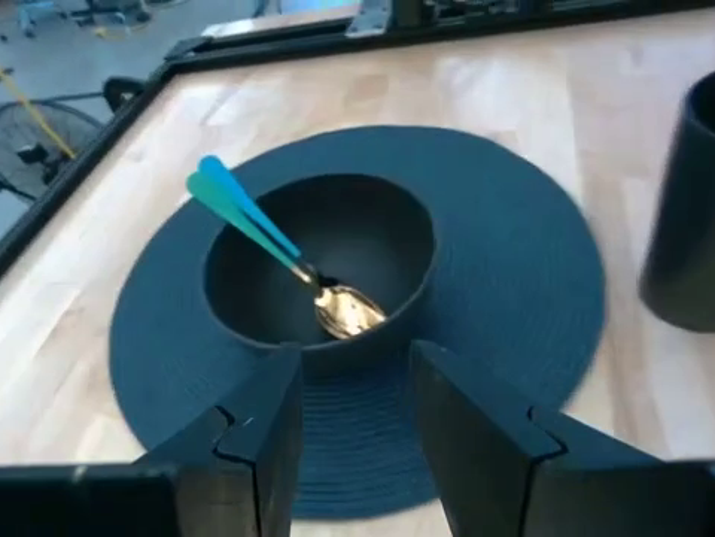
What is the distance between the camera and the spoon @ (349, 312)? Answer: The depth is 31.3 cm.
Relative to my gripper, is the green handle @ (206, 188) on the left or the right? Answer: Left, that's it.
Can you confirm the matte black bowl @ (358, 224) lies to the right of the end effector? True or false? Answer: True
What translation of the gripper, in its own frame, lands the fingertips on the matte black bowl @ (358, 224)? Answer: The gripper should go 2.5 cm right, 2.9 cm down and 23.9 cm forward.
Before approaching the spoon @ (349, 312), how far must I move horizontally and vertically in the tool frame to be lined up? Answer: To line the gripper up with the spoon @ (349, 312) in its own frame, it should move 1.6 cm right and 7.5 cm down.
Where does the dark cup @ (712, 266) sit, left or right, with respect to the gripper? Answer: Right for the dark cup @ (712, 266).
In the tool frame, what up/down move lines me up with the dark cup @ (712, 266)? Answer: In the gripper's frame, the vertical correction needed to align with the dark cup @ (712, 266) is 2.4 cm down.
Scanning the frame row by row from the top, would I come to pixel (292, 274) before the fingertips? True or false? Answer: True.
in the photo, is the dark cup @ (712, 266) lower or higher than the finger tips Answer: The dark cup @ (712, 266) is higher in the photo.
